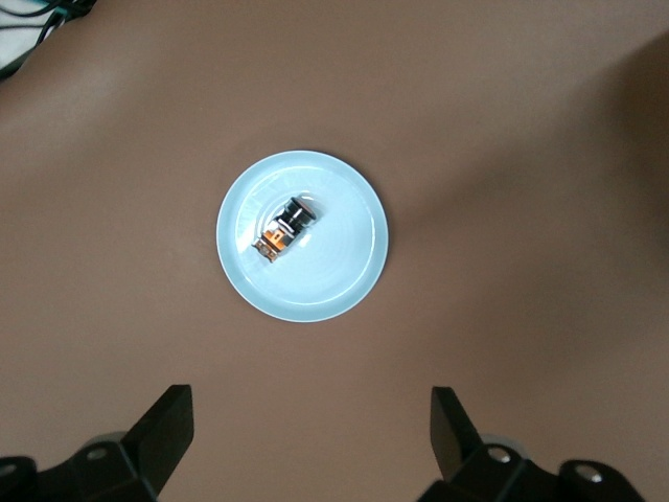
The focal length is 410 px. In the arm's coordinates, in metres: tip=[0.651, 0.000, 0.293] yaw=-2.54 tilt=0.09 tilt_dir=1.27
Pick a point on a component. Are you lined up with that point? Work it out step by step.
Component: at (282, 230)
Spot straight below the gripper: (346, 274)
Error right in the image ≈ -0.062 m
Error up in the image ≈ 0.052 m
Image right, in the arm's axes = (cos(yaw), sin(yaw)) = (cos(-2.54), sin(-2.54)) = (-0.824, -0.566)
Image up, in the arm's axes = (-sin(yaw), cos(yaw)) = (0.566, -0.824)
Move = error right × image right + error up × image up = -0.062 × (-0.824, -0.566) + 0.052 × (0.566, -0.824) = (0.081, -0.008) m
New position = tip + move = (0.651, 0.000) + (0.081, -0.008) = (0.732, -0.008) m
Length of the move = √(0.081² + (-0.008)²) = 0.081 m
Lined up (within 0.02 m)? 0.081 ≥ 0.02, so no
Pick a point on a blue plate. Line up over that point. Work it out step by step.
Blue plate: at (330, 267)
Spot straight below the gripper: (346, 274)
Error right in the image ≈ -0.017 m
Error up in the image ≈ 0.008 m
Image right, in the arm's axes = (cos(yaw), sin(yaw)) = (cos(-2.54), sin(-2.54)) = (-0.824, -0.566)
Image up, in the arm's axes = (-sin(yaw), cos(yaw)) = (0.566, -0.824)
Move = error right × image right + error up × image up = -0.017 × (-0.824, -0.566) + 0.008 × (0.566, -0.824) = (0.019, 0.003) m
New position = tip + move = (0.651, 0.000) + (0.019, 0.003) = (0.670, 0.003) m
Length of the move = √(0.019² + 0.003²) = 0.019 m
Lined up before moving (within 0.02 m)? 0.019 < 0.02, so yes
